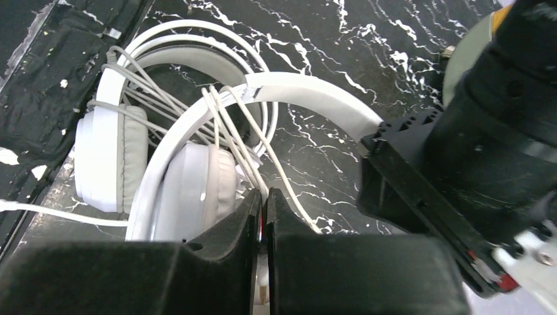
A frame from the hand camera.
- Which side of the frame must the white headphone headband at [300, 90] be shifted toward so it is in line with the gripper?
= left
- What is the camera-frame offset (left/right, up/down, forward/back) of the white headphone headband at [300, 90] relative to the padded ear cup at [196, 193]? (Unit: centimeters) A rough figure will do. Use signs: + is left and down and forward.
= (-6, -6, +3)
